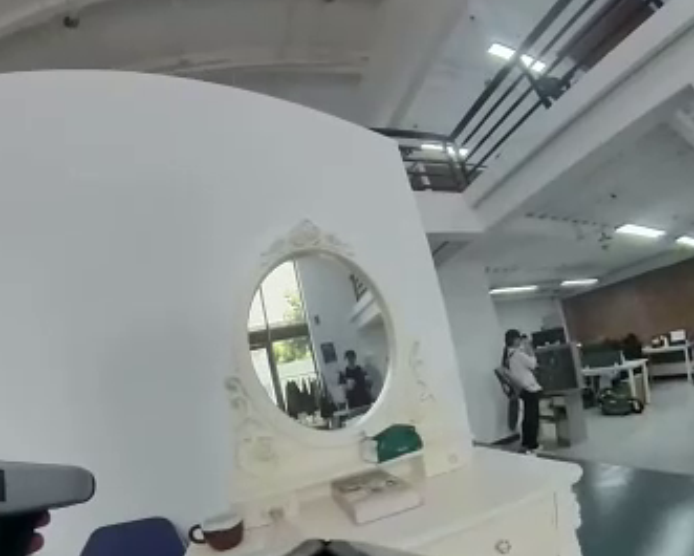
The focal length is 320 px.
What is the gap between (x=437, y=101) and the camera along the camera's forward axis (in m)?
4.35

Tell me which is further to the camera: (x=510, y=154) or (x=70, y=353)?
(x=510, y=154)

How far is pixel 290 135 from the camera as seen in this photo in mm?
1196

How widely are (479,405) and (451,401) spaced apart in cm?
324.9

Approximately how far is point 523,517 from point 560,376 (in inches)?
152.38

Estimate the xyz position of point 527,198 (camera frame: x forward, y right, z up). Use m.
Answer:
(2.771, 1.610, 0.788)

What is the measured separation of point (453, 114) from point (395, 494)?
4974mm

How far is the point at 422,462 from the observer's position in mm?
754

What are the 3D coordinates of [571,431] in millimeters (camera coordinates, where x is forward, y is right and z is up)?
(3107, 2807, -1683)

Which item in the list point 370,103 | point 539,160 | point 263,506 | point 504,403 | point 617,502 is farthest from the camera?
point 370,103

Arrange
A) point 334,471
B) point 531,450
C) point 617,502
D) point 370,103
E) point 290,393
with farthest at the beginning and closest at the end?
point 370,103 > point 531,450 > point 617,502 > point 290,393 > point 334,471

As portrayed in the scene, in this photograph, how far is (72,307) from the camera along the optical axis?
0.75m

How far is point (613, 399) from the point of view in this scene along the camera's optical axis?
3722 mm

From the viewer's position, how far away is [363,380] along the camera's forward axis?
940 mm

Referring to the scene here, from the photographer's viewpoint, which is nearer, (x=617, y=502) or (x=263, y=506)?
(x=263, y=506)

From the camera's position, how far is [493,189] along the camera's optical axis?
10.106 ft

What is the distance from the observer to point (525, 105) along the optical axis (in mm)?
2970

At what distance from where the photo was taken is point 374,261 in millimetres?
1056

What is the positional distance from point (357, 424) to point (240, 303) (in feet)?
1.62

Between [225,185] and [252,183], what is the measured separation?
0.293 feet

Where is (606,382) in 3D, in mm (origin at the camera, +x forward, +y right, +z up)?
(4090, 4202, -1383)

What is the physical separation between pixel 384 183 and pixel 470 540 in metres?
1.16

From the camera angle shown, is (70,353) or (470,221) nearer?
(70,353)
